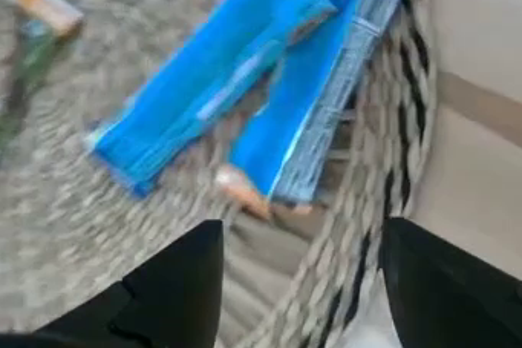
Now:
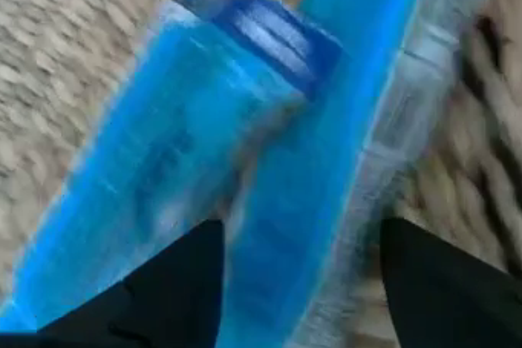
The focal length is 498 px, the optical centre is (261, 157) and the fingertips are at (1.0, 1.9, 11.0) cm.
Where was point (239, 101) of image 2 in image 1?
[301, 3]
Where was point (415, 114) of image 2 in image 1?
[381, 4]
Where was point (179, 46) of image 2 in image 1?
out of view
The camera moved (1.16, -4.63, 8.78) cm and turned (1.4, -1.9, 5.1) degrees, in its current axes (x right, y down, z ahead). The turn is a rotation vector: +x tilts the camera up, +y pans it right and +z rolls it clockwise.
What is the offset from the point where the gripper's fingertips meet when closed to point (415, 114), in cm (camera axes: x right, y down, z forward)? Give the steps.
Same point in image 1: (381, 4)
Lens distortion: small
Corrected for the turn = (381, 4) rotated by (-1.4, 1.9, -5.1) degrees = (384, 5)
Disparity in y = 5 - 114 = -109 px
Pixels from centre = 5 - 157 = -152 px
Depth = (focal length * move down - pixels from centre * move ahead) / disparity = (498 * (-4.63) - (-152) * 8.78) / (-109) = (-2305.74 - (-1334.56)) / (-109) = -971.18 / (-109) = 8.9 cm
Right of the camera = (x - centre x) * depth / focal length = (415 - 261) * 8.9 / 498 = 2.8 cm
Down from the camera = (y - centre y) * depth / focal length = (114 - 157) * 8.9 / 498 = -0.8 cm
Offset = (right, down, depth) - fingertips = (2.8, -0.8, 8.9) - (1.0, 1.9, 11.0) = (1.8, -2.7, -2.1) cm
Between the fingers? no
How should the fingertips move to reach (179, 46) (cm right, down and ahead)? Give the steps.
Same point in image 1: out of view, so can't triangulate
Depth by eye ≈ 10.0 cm
Right of the camera = (x - centre x) * depth / focal length = (179 - 261) * 10.0 / 498 = -1.6 cm
Down from the camera = (y - centre y) * depth / focal length = (46 - 157) * 10.0 / 498 = -2.2 cm
Offset = (right, down, depth) - fingertips = (-1.6, -2.2, 10.0) - (1.0, 1.9, 11.0) = (-2.6, -4.1, -1.0) cm
Between the fingers? no
